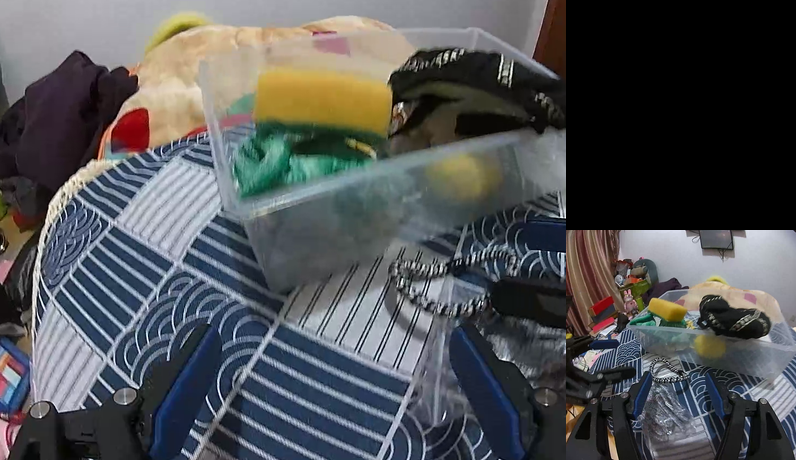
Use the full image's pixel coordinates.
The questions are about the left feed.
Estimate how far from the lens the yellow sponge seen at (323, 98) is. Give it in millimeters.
140
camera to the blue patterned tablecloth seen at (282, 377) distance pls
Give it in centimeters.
14.8
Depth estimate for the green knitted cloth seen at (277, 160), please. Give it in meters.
0.127
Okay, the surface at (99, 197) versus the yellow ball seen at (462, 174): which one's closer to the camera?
yellow ball seen at (462, 174)
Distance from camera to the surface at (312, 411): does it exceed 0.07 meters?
yes
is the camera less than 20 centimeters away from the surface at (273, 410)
yes
